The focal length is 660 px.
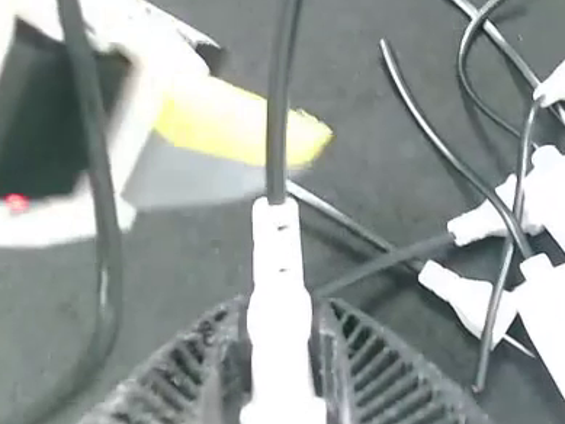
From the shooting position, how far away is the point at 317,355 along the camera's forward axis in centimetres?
12.5

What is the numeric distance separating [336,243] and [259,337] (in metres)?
0.156

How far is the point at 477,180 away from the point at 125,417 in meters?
0.213

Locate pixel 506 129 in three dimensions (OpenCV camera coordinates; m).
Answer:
(0.102, -0.037, 0.295)

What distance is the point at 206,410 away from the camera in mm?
100

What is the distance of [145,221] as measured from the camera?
0.287 metres

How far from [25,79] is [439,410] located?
10.3cm

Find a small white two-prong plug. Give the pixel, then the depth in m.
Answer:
(276, 341), 0.121 m

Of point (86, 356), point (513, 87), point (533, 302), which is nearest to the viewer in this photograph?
point (533, 302)

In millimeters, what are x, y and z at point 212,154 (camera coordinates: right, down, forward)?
(-16, -13, 153)

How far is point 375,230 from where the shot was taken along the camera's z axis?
277mm

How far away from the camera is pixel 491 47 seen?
12.52 inches

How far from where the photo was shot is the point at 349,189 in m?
0.287

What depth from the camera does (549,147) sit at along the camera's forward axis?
10.44 inches

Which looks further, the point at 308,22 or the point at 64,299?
the point at 308,22

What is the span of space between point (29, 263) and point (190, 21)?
0.145 m

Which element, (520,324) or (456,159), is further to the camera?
(456,159)

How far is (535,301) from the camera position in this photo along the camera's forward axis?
231mm
